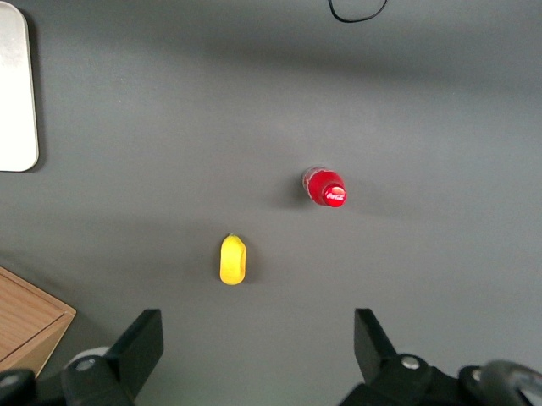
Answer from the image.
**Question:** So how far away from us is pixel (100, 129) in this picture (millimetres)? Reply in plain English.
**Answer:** That's 561 millimeters.

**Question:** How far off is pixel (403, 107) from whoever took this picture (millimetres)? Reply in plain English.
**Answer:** Its depth is about 578 millimeters.

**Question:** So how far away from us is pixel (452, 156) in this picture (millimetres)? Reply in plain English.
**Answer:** Maybe 598 millimeters.

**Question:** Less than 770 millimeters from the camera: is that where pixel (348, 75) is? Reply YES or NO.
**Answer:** YES

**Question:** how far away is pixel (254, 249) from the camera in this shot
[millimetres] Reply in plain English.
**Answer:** The camera is 614 millimeters from pixel (254, 249).

